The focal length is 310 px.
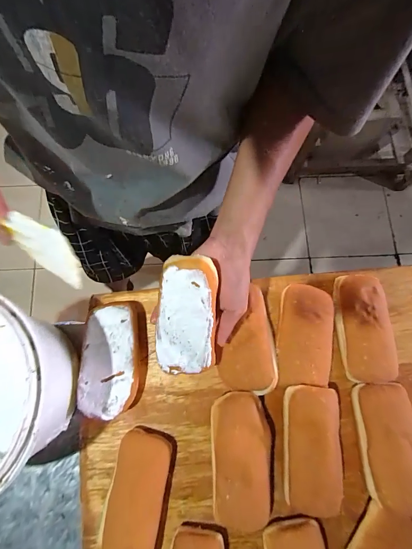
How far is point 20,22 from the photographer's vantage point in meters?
0.190

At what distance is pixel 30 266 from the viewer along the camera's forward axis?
1339 mm

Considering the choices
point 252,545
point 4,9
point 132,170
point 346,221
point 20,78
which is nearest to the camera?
point 4,9

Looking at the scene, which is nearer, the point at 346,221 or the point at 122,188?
the point at 122,188

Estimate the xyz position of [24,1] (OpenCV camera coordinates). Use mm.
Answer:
(-103, -156, 178)

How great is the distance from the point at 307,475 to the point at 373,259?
126.3cm

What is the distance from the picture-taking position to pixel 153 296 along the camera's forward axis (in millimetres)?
466

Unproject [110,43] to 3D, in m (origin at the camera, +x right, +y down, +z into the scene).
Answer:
(-0.061, -0.148, 0.199)

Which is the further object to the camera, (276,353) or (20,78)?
(276,353)

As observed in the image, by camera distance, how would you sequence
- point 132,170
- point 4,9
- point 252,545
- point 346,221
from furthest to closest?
1. point 346,221
2. point 252,545
3. point 132,170
4. point 4,9

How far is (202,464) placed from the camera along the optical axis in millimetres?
427

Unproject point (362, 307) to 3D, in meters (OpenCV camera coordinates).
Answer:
(0.219, 0.046, 0.438)

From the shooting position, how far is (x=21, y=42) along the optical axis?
20.4 centimetres

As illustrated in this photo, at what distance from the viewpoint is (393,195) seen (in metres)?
1.484

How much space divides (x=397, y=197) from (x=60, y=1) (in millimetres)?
1651

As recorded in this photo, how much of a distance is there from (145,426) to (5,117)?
1.349 feet

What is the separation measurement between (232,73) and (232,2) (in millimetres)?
64

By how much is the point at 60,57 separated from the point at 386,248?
1542 millimetres

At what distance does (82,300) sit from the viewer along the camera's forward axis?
4.405 ft

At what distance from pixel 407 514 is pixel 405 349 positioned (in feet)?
0.671

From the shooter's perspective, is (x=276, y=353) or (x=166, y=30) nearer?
(x=166, y=30)

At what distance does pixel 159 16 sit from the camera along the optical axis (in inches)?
7.22

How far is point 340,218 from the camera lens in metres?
1.442
